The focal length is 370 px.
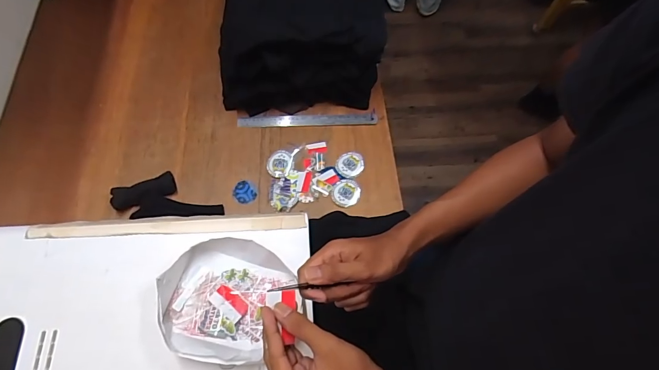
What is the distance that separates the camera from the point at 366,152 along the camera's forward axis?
0.85 metres

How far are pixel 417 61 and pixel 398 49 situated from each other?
0.13 meters

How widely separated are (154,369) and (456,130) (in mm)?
1669

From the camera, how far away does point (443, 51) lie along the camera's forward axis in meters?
2.05

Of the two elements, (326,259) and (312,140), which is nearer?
(326,259)

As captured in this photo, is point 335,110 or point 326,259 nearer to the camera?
point 326,259

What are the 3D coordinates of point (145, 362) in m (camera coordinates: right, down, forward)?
(-0.257, 0.249, 0.517)

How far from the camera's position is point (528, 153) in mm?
445

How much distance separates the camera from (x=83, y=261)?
0.56 meters

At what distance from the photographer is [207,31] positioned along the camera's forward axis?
39.65 inches

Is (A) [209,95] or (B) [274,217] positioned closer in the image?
(B) [274,217]

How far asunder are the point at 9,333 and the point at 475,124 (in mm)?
1858

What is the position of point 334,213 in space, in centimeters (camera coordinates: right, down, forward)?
(1.0, 5.7, 74.5)

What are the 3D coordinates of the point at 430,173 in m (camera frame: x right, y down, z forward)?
(0.469, -0.052, 1.722)

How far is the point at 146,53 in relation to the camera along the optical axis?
3.120ft

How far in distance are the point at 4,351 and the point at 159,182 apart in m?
0.37

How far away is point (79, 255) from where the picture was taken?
0.56 m

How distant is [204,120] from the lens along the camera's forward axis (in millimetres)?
856

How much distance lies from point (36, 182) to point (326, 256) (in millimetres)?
760

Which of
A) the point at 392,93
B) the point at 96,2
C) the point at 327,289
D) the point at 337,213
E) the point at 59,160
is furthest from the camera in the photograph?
the point at 392,93

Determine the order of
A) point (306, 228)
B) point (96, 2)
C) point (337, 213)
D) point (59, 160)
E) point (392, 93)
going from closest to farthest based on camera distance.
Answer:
point (306, 228), point (337, 213), point (59, 160), point (96, 2), point (392, 93)

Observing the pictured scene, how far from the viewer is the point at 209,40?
39.35 inches

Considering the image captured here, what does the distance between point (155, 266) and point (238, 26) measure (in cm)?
46.2
